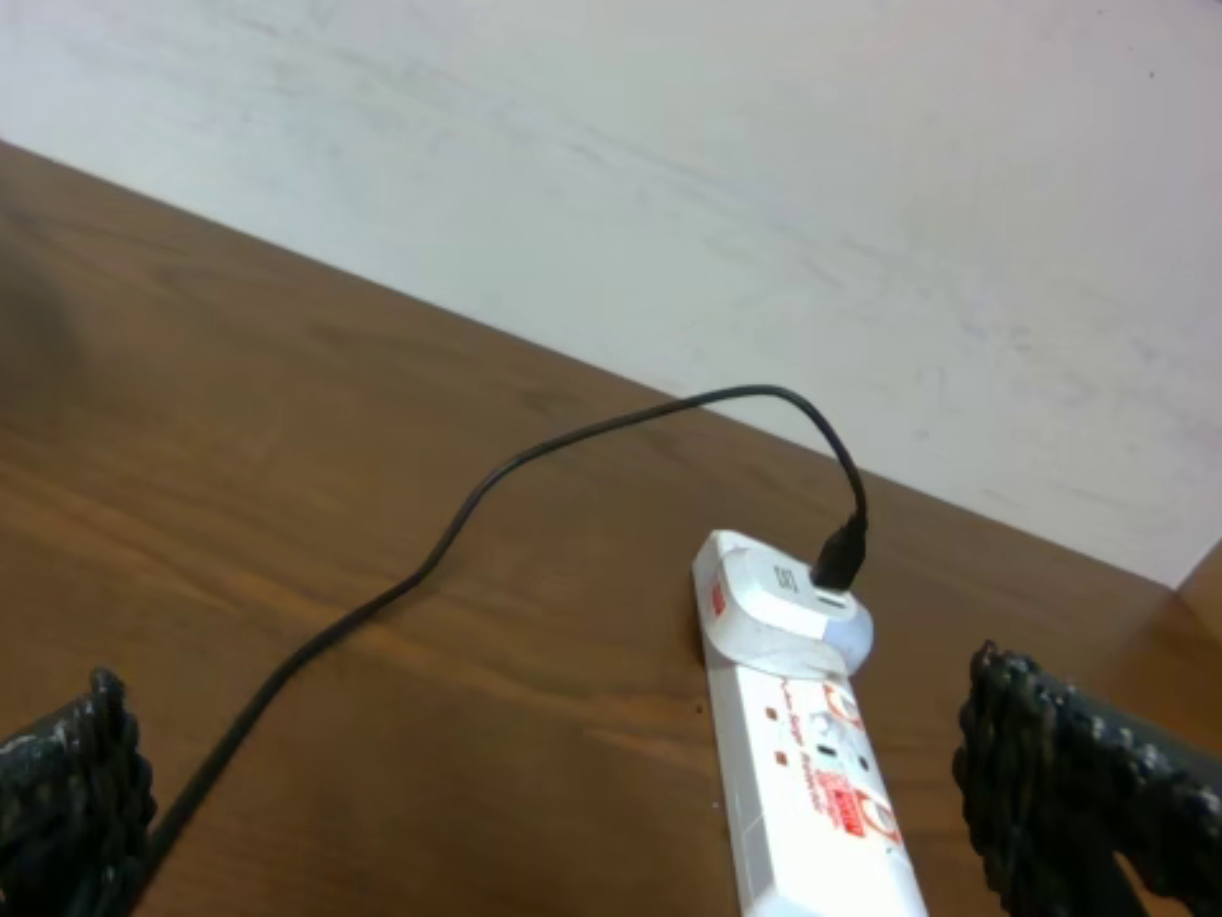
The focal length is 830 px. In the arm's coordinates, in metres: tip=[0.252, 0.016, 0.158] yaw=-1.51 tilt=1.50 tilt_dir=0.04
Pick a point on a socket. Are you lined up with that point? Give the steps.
Socket: pixel (810, 762)
Spot straight below the gripper: below the image
Offset right in the image ~ 0.158 m
Offset up in the image ~ 0.154 m
Image right, in the arm's axes = (cos(yaw), sin(yaw)) = (cos(-1.51), sin(-1.51)) = (0.061, -0.998)
Image up, in the arm's axes = (-sin(yaw), cos(yaw)) = (0.998, 0.061)
Move = offset right * image right + offset up * image up = 0.158 * (0.061, -0.998) + 0.154 * (0.998, 0.061) = (0.163, -0.148) m
Goal = tip + move = (0.252, 0.016) + (0.163, -0.148) = (0.415, -0.132) m
Distance to move = sqrt(0.163**2 + (-0.148)**2) = 0.220 m
Lined up (within 0.02 m)? 0.220 >= 0.02, so no
